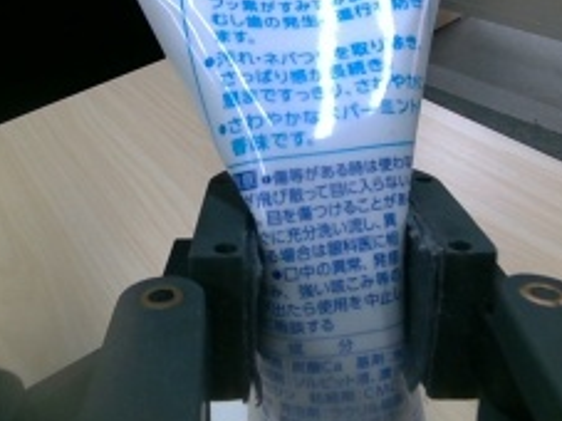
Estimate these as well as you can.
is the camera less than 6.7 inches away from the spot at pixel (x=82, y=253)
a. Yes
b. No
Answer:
b.
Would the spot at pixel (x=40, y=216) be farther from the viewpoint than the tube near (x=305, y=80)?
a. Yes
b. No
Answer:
a.
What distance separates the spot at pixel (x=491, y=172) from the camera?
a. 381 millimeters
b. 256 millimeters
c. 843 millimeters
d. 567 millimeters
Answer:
a.
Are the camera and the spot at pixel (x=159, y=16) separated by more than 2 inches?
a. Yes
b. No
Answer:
a.
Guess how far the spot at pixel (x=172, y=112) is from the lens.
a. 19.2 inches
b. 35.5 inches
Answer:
a.
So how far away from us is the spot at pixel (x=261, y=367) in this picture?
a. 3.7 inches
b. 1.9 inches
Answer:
a.
